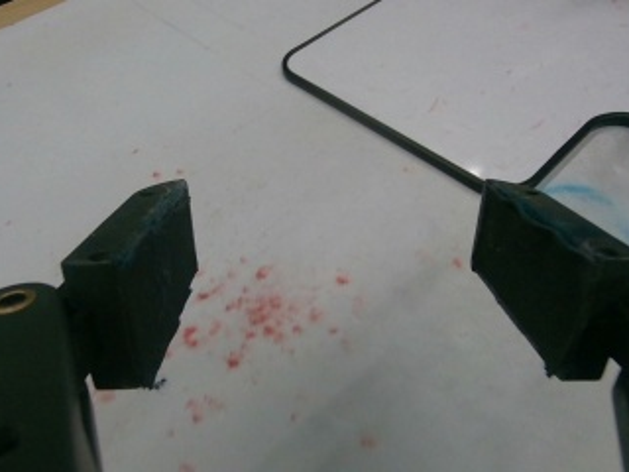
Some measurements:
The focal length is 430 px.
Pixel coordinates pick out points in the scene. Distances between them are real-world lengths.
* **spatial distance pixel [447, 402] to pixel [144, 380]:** 9.9 centimeters
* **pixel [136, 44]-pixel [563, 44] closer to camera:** pixel [563, 44]
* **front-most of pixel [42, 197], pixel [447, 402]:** pixel [447, 402]
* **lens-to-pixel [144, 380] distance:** 8.1 centimeters
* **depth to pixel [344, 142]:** 21.4 centimeters
